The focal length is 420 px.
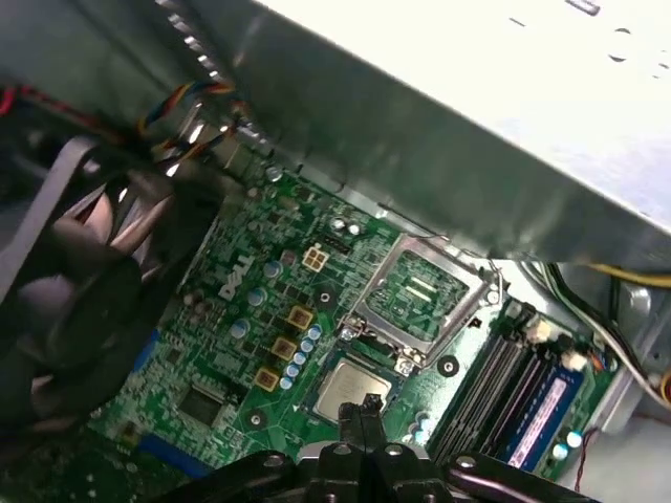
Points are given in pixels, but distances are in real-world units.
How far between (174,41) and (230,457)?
19.8cm

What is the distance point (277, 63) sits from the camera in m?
0.105

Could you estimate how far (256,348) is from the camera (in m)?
0.221

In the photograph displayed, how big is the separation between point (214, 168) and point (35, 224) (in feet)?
0.385

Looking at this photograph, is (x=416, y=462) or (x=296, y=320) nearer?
(x=416, y=462)

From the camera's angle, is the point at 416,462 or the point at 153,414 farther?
the point at 153,414

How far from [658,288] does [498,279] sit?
93mm

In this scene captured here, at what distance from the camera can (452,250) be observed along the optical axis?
0.706 feet

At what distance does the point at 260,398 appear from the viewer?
0.221m

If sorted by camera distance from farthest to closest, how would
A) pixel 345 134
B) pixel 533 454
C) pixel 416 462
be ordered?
1. pixel 533 454
2. pixel 345 134
3. pixel 416 462

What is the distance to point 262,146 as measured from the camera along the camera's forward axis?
228mm

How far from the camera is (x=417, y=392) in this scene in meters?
0.220

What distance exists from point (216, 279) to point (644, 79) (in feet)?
0.632

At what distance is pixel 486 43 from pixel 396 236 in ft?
0.475

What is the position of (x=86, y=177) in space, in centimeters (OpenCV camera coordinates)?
(-5.0, -1.6, 8.2)

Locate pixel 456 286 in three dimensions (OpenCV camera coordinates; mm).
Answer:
(65, 16, 219)

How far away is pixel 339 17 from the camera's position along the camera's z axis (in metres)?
0.078

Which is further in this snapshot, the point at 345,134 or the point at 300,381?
the point at 300,381

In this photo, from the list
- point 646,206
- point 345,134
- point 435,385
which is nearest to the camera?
point 646,206

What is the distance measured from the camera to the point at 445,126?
0.287 ft

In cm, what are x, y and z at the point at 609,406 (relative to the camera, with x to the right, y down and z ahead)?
(15.1, 8.1, 22.4)

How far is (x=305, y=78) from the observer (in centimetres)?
10.5

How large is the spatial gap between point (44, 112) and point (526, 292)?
224 mm
